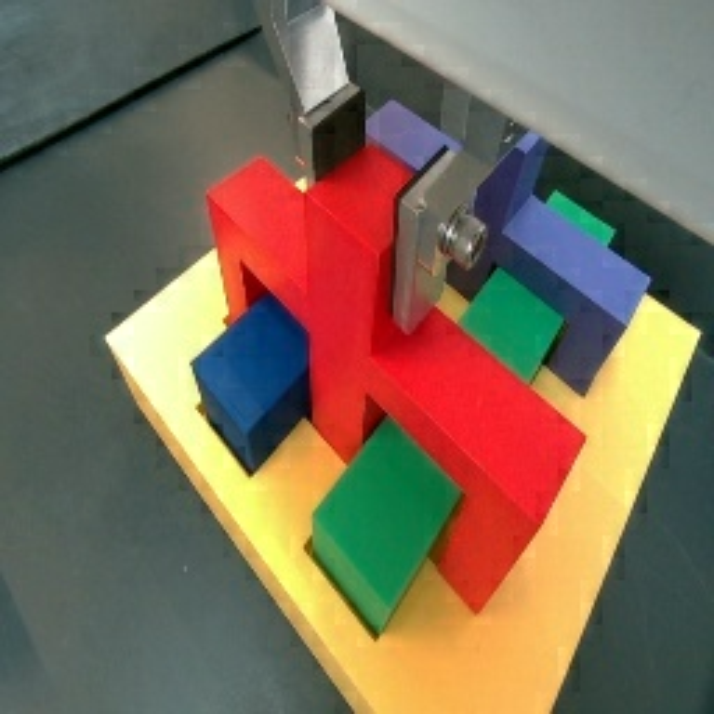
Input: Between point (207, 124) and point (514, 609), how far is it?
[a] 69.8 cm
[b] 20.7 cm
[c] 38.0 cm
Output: c
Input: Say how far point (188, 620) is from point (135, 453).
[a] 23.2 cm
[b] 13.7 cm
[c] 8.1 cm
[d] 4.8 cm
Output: c
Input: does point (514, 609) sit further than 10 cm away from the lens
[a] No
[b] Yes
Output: b
